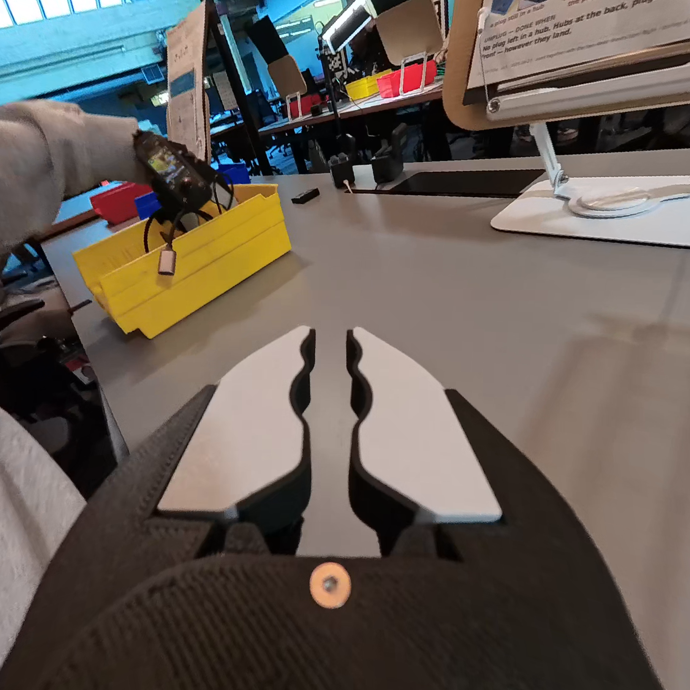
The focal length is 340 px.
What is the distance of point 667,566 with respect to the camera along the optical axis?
162mm

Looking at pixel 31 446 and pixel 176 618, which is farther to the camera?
pixel 31 446

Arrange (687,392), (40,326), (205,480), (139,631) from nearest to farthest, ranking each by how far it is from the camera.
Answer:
(139,631), (205,480), (687,392), (40,326)

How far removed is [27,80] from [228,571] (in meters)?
7.54

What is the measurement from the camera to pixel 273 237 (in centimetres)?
53.6

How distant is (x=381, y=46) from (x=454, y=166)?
2837mm

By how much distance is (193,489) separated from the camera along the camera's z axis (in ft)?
0.22

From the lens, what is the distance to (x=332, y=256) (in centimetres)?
51.9

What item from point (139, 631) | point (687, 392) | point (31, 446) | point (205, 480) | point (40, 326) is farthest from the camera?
point (40, 326)

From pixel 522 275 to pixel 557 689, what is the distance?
1.230 ft

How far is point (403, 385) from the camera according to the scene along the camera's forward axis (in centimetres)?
9.8

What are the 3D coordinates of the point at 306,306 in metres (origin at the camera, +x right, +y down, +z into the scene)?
(-0.050, -0.048, 0.427)

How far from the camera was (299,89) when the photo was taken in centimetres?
246.7

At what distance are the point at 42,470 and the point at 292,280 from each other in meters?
0.34

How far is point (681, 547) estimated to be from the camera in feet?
0.55

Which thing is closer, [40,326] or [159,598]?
[159,598]

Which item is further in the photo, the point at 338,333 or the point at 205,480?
the point at 338,333

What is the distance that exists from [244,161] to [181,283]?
178.55 inches

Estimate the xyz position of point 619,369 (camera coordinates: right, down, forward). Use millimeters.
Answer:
(193, 17, 249)

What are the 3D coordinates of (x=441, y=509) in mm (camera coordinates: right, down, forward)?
(18, 32, 66)

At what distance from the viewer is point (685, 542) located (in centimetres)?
16.7

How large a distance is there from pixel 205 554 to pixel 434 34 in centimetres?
225.7

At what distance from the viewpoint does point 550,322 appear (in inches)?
11.85
